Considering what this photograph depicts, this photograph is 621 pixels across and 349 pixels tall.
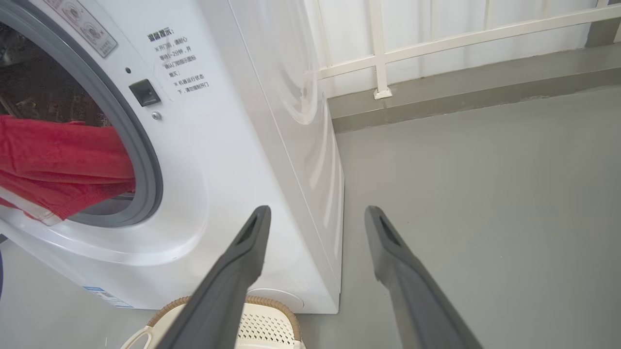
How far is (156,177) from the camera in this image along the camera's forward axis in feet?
0.978

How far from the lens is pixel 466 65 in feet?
3.520

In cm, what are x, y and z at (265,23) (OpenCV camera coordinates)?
(-4.8, -18.8, 25.9)

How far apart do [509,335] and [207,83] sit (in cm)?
56.1

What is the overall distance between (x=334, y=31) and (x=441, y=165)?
28.24 inches

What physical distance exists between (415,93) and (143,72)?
1067 millimetres

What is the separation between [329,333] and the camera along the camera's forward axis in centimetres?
46.3

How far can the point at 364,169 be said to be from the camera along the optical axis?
2.710ft

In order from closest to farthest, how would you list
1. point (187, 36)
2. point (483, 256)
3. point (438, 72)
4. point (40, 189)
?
point (187, 36), point (40, 189), point (483, 256), point (438, 72)

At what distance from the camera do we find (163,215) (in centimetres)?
34.7

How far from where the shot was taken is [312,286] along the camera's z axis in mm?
395

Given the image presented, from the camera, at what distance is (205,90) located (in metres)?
0.194

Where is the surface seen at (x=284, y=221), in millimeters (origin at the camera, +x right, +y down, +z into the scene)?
(-30, 33, 289)

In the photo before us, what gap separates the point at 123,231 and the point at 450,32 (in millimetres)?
1269

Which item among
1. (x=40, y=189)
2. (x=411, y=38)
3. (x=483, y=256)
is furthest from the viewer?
(x=411, y=38)

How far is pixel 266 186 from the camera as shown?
255 millimetres

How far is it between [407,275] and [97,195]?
0.398 m

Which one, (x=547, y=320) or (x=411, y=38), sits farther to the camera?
(x=411, y=38)

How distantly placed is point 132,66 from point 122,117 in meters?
0.060

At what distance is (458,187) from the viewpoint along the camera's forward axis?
652 mm

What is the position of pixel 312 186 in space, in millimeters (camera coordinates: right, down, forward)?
(6, -13, 380)

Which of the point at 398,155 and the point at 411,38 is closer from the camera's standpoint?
the point at 398,155

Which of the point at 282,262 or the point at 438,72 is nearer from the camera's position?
the point at 282,262
